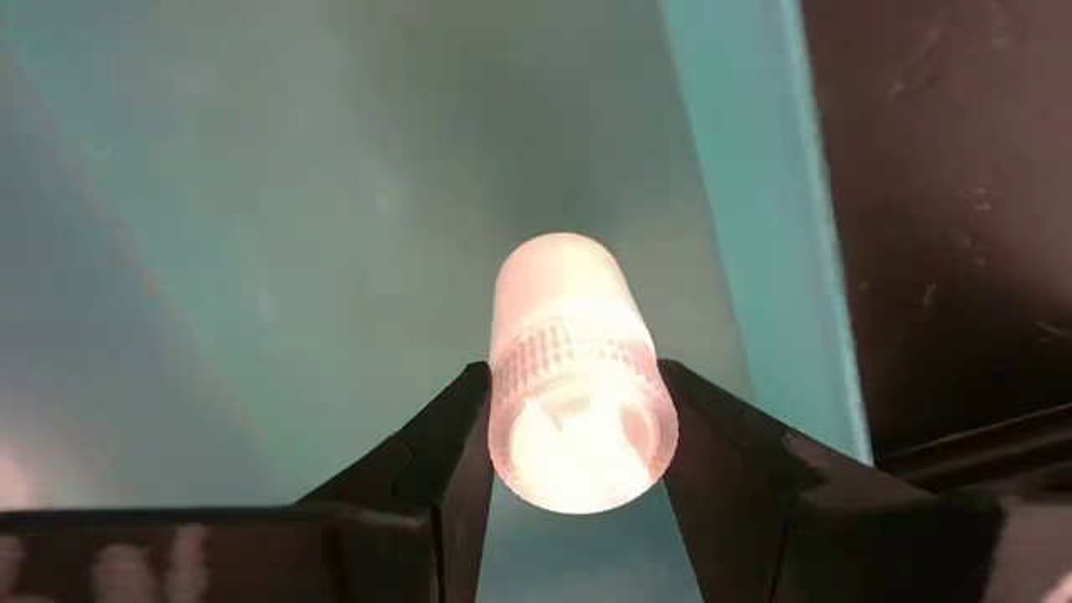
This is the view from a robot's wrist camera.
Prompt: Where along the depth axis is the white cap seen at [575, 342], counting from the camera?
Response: About 3.8 in.

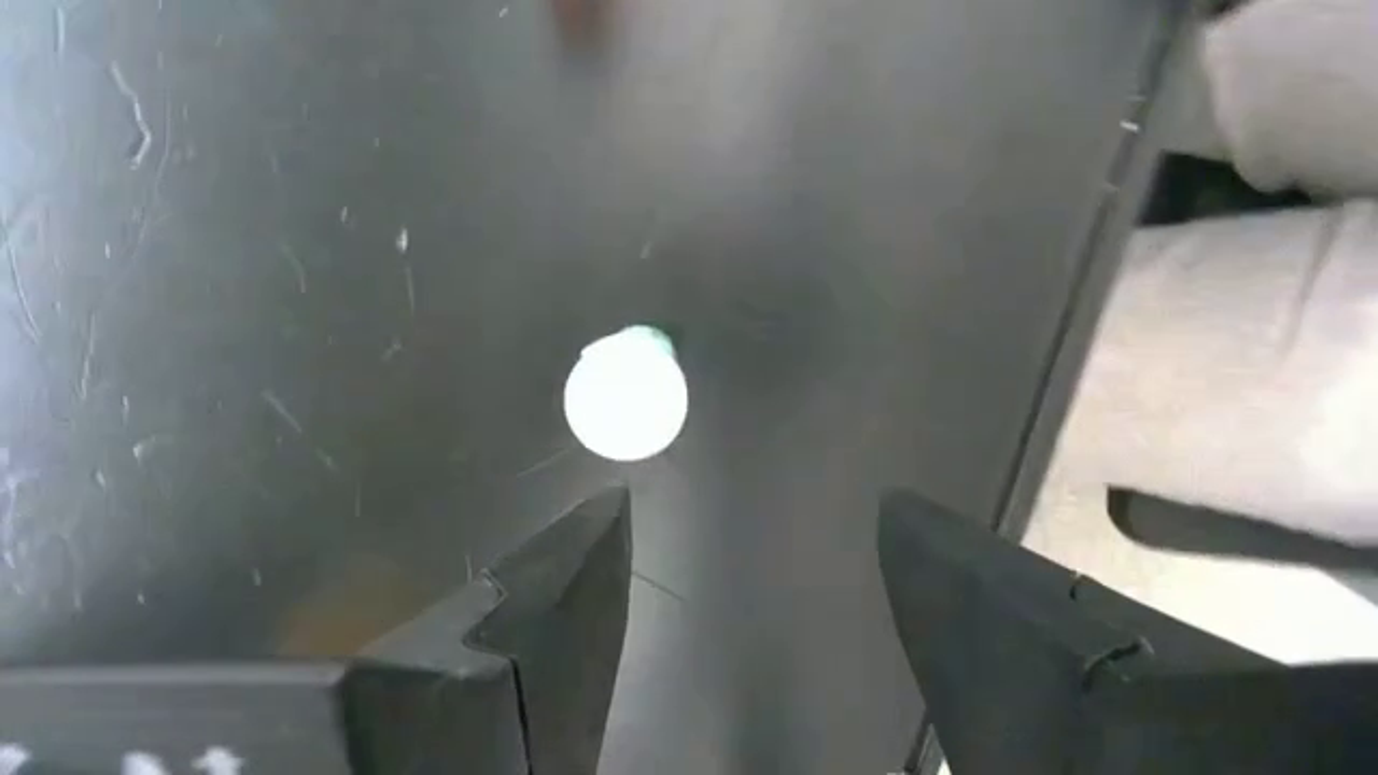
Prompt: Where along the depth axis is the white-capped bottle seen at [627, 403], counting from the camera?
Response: About 6.2 in.

